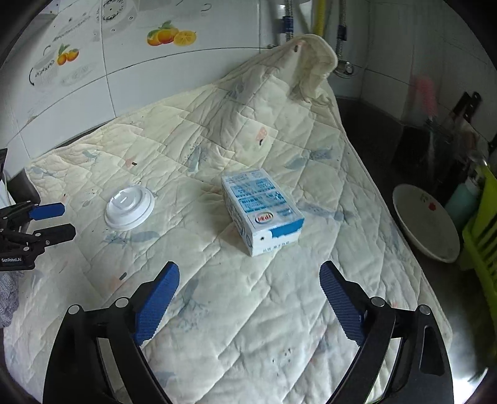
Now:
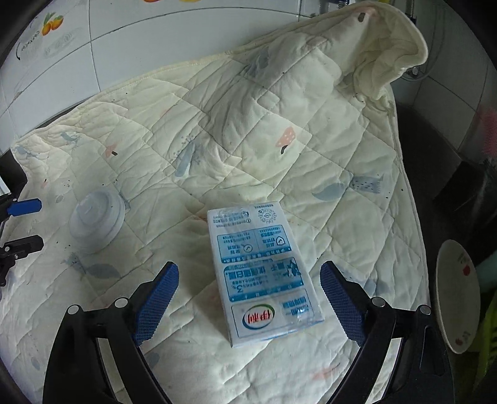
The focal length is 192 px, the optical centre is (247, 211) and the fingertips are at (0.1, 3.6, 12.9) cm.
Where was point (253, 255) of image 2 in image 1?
[254, 192]
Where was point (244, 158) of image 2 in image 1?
[236, 151]
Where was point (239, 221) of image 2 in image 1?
[242, 179]
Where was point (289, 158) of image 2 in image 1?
[265, 148]
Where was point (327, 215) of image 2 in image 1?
[297, 178]
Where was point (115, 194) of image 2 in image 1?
[143, 188]
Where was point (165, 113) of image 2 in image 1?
[173, 130]
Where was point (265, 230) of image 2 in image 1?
[258, 181]
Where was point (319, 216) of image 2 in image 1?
[292, 179]
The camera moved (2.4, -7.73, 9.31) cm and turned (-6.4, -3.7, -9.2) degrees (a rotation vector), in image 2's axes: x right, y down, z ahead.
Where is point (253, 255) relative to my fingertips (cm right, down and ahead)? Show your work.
In image 1: (254, 192)
Lens distortion: small
Corrected for the turn = (254, 192) rotated by (6.4, 3.7, 9.2) degrees = (271, 172)
Disparity in y = 172 - 255 = -83 px
Pixels from centre = 172 - 211 = -39 px
Depth = (focal length * move down - pixels from centre * move ahead) / disparity = (192 * (-7.73) - (-39) * 9.31) / (-83) = (-1484.16 - (-363.09)) / (-83) = -1121.07 / (-83) = 13.5 cm
Right of the camera = (x - centre x) * depth / focal length = (253 - 247) * 13.5 / 192 = 0.4 cm
Down from the camera = (y - centre y) * depth / focal length = (255 - 211) * 13.5 / 192 = 3.1 cm
From the fingertips = (right, down, depth) - fingertips = (0.4, 3.1, 13.5) - (0.1, 3.6, 12.9) = (0.3, -0.5, 0.6) cm
Between the fingers? maybe
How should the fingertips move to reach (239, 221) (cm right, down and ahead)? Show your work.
In image 1: (242, 179)
Lens distortion: small
Corrected for the turn = (242, 179) rotated by (6.4, 3.7, 9.2) degrees = (261, 157)
Disparity in y = 157 - 221 = -64 px
Pixels from centre = 157 - 211 = -54 px
Depth = (focal length * move down - pixels from centre * move ahead) / disparity = (192 * (-7.73) - (-54) * 9.31) / (-64) = (-1484.16 - (-502.74)) / (-64) = -981.42 / (-64) = 15.3 cm
Right of the camera = (x - centre x) * depth / focal length = (239 - 247) * 15.3 / 192 = -0.6 cm
Down from the camera = (y - centre y) * depth / focal length = (221 - 211) * 15.3 / 192 = 0.8 cm
From the fingertips = (right, down, depth) - fingertips = (-0.6, 0.8, 15.3) - (0.1, 3.6, 12.9) = (-0.7, -2.8, 2.4) cm
Between the fingers? no
